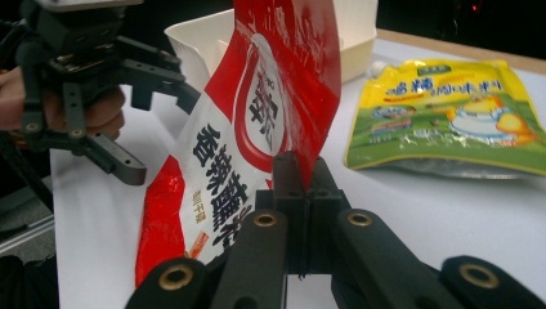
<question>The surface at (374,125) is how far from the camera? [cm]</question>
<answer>26.0</answer>
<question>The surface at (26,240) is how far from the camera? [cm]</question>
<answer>95.4</answer>
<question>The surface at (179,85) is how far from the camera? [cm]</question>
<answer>24.2</answer>
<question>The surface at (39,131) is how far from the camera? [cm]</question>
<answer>17.7</answer>
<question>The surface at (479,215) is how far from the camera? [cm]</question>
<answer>19.3</answer>
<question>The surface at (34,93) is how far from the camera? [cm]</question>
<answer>18.6</answer>
